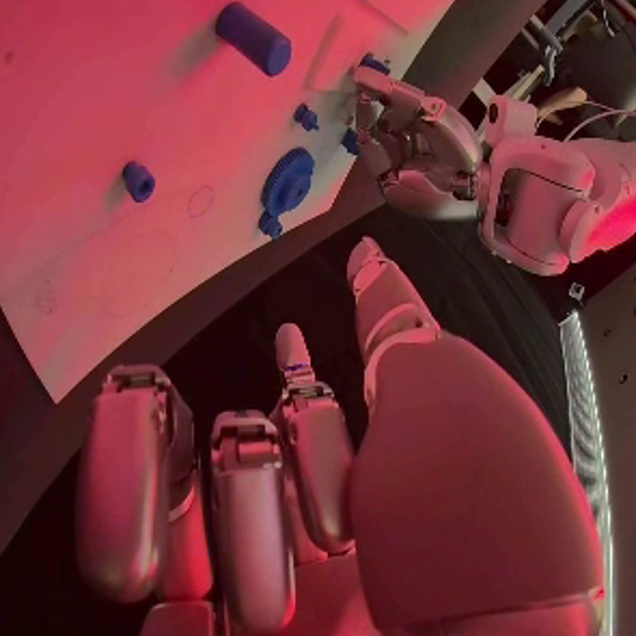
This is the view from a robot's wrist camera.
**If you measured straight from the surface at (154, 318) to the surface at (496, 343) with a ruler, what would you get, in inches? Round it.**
62 in

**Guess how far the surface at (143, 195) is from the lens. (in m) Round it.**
0.13 m

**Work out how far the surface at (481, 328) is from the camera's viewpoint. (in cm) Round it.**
134 cm

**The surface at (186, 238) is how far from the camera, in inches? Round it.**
9 in

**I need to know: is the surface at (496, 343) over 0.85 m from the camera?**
yes

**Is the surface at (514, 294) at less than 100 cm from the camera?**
no

